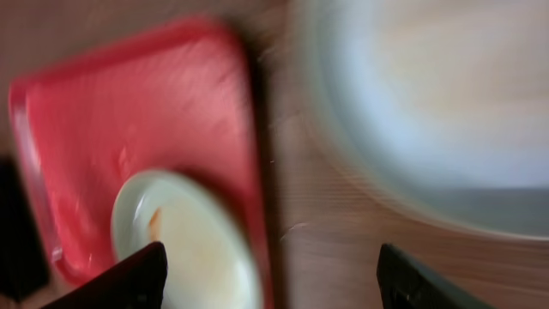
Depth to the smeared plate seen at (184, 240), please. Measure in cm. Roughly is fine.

26 cm

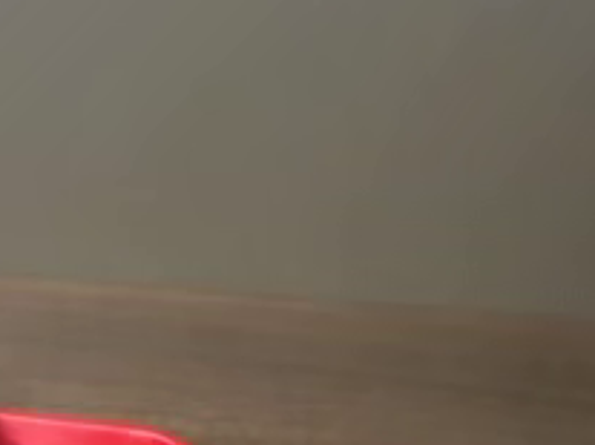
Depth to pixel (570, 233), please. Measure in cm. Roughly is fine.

59 cm

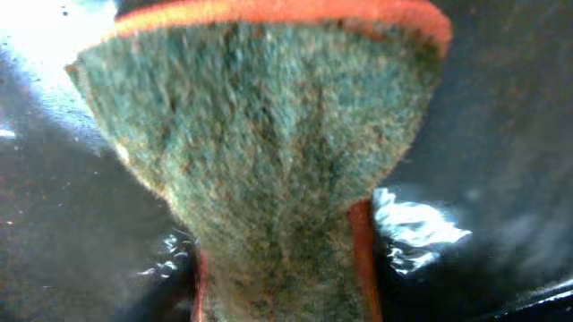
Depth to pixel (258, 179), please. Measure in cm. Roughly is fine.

7 cm

